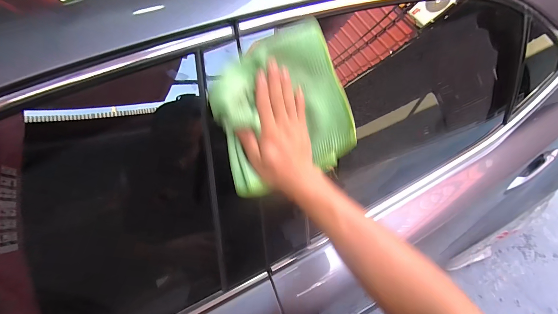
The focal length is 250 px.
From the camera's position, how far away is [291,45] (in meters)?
0.361

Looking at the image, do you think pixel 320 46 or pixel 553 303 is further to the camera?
pixel 553 303

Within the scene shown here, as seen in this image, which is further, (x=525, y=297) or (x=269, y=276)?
(x=525, y=297)

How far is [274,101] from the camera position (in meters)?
0.359

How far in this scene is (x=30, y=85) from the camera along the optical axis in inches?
11.03

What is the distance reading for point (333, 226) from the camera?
331 millimetres

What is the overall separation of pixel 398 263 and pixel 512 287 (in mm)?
1411

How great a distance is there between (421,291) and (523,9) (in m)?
0.686

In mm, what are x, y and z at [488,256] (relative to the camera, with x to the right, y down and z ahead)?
(1053, 499, 1278)

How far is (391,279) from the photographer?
29.3cm

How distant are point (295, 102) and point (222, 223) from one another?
0.517 metres

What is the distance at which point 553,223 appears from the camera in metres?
1.334

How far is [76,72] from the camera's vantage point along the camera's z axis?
0.965 feet

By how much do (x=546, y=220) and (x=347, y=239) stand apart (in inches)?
67.03

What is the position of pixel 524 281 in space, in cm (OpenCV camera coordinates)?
(118.0, 59.9, 122.2)

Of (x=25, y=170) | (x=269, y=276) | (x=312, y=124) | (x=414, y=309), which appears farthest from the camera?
(x=25, y=170)

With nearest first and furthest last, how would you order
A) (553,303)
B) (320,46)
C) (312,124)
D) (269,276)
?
(320,46) → (312,124) → (269,276) → (553,303)

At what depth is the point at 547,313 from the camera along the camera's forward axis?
112.4 cm

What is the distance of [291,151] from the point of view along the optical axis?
0.352m

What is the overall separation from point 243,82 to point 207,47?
0.072 m

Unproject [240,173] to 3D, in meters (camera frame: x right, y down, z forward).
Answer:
(-0.055, 0.024, 0.363)

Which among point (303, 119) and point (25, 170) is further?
point (25, 170)

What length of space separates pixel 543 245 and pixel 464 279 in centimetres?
45.5
